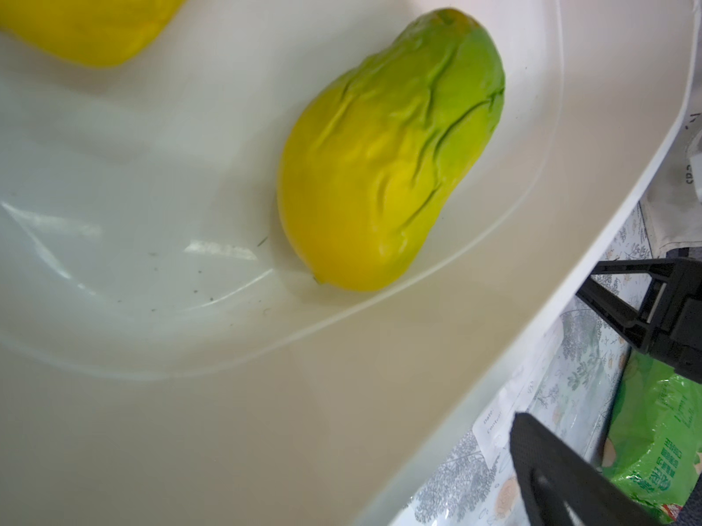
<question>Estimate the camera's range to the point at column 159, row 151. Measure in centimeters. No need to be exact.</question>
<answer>approx. 9 cm</answer>
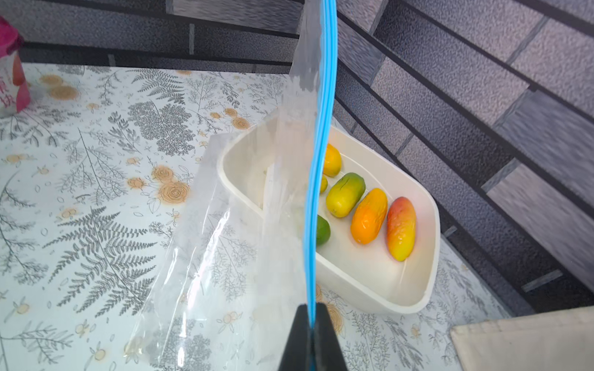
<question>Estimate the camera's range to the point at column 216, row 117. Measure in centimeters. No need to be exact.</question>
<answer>approx. 55 cm</answer>
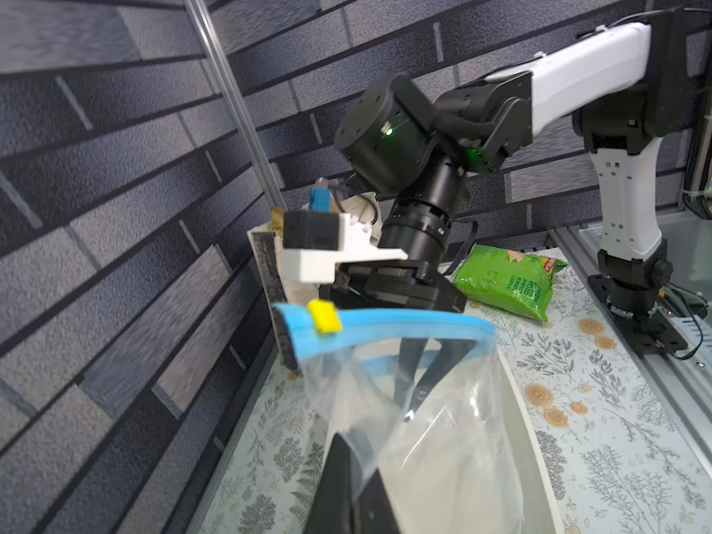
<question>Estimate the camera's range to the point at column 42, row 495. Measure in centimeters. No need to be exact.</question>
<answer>approx. 37 cm</answer>
